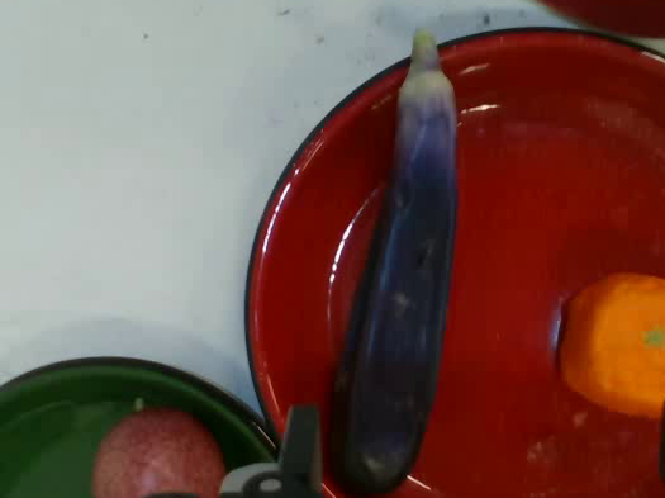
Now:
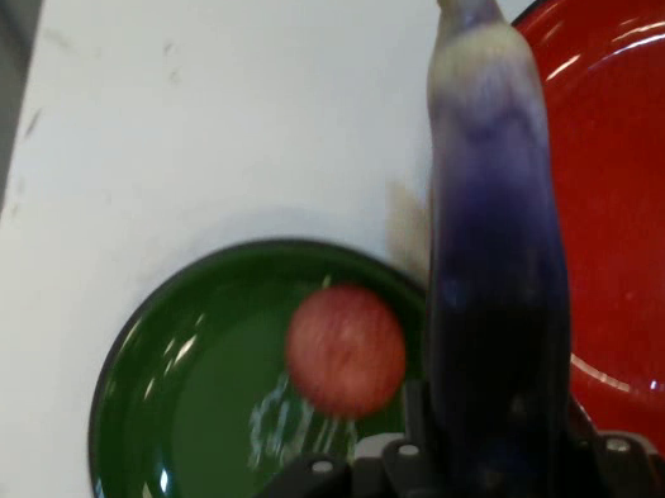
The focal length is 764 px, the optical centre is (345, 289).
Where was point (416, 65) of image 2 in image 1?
[232, 166]
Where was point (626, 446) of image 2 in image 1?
on the gripper
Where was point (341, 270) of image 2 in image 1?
[153, 391]
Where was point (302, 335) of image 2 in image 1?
[103, 471]
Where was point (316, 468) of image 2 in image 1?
on the gripper
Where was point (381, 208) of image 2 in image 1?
[203, 316]
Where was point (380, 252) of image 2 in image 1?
[204, 364]
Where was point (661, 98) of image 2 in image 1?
[474, 195]
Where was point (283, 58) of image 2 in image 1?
[94, 162]
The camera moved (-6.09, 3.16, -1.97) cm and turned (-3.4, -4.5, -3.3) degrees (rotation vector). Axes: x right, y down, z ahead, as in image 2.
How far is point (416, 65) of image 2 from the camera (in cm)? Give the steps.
In image 1: (232, 166)
Lens distortion: small
With the camera's turn undone = (232, 166) rotated by (3.4, 4.5, 3.3) degrees = (300, 116)
Parallax in x = 300 − 416 = -116 px
Pixels from centre = 300 − 345 = -45 px
Depth = (focal length × move right − pixels from centre × move ahead) ÷ parallax = (764 × (-6.09) − (-45) × (-1.97)) ÷ (-116) = (-4652.76 − 88.65) ÷ (-116) = -4741.41 ÷ (-116) = 40.9 cm
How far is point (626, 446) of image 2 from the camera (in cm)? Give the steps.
In image 1: it moves with the camera, so can't triangulate
Estimated depth ≈ 13.2 cm
